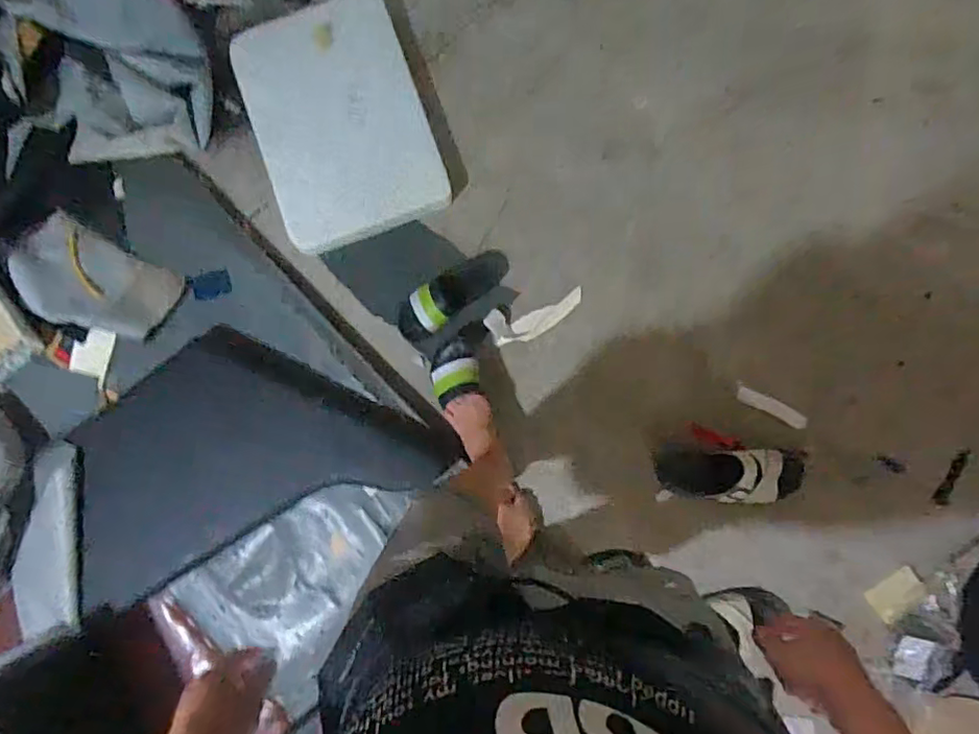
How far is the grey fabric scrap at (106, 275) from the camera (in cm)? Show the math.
Edges: (14, 244), (161, 325)
Actual span: about 36.0 cm
Apparent span = sqrt((161 - 14)^2 + (325 - 244)^2) = 168 px
Focal length: about 610 px
Distance = focal length * actual span / apparent span = 610 * 36.0 / 168 = 130.7 cm
